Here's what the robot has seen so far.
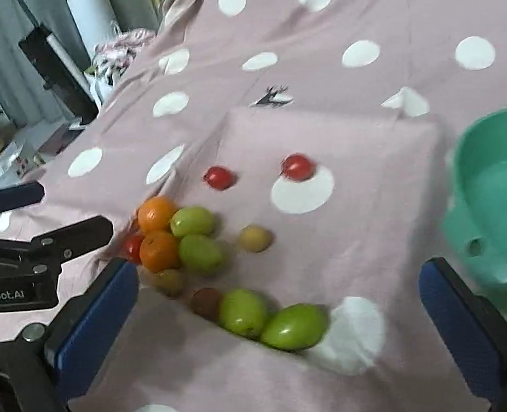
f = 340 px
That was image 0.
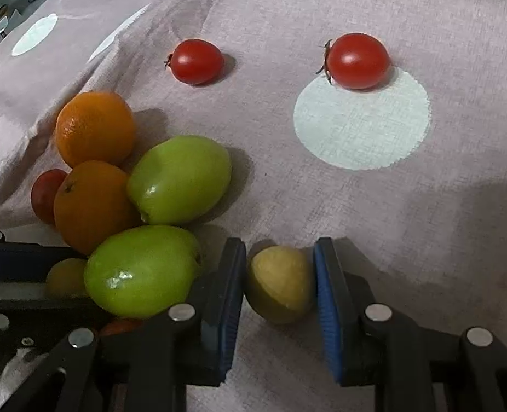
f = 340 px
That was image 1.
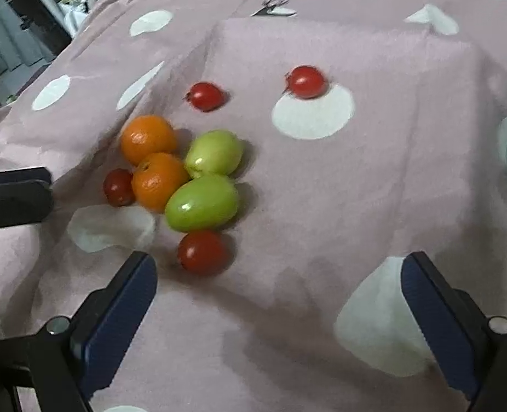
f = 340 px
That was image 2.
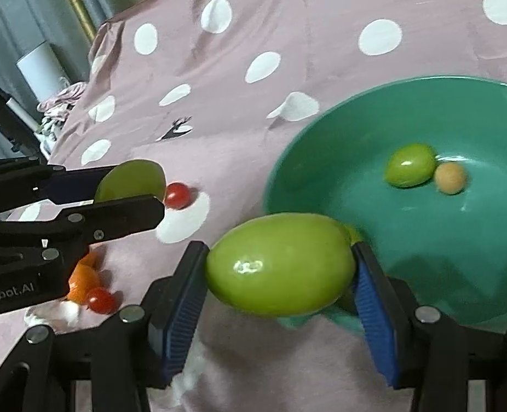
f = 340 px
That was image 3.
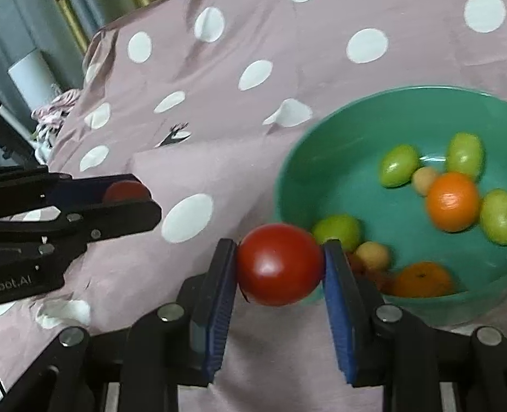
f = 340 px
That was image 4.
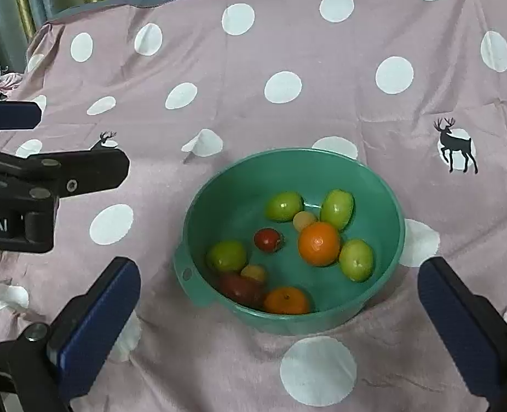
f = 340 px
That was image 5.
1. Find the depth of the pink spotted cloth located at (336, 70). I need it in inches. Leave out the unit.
21.7
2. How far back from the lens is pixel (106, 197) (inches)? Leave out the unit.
18.4
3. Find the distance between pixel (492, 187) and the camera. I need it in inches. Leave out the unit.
15.6
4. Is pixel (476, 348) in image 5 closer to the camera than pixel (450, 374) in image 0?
Yes
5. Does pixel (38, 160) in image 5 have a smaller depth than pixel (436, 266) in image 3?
Yes
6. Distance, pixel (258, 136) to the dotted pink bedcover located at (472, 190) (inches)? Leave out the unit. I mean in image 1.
4.1
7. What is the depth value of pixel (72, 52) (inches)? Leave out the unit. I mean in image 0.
55.8
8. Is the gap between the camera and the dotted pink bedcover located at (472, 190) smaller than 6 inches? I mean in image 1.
Yes
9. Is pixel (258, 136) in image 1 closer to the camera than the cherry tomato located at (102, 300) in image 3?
Yes
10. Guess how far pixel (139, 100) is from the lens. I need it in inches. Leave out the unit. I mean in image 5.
25.8
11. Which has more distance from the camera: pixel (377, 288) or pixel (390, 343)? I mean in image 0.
pixel (377, 288)
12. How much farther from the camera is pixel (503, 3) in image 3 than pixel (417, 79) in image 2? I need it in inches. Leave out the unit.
2.1
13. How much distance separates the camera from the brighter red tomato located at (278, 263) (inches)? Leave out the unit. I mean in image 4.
4.2
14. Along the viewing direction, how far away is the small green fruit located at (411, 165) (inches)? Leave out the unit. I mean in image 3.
9.5
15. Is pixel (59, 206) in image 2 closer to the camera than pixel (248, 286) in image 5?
Yes
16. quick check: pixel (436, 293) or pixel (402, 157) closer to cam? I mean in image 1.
pixel (436, 293)
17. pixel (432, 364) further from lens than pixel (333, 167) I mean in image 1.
No
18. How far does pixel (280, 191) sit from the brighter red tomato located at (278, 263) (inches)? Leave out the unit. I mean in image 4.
5.1
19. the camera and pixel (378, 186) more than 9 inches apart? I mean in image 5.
Yes
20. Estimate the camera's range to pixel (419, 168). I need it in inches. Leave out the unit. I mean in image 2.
7.4
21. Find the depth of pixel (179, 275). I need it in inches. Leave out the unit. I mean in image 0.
11.8
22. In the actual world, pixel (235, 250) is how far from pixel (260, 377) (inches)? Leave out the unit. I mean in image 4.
5.0
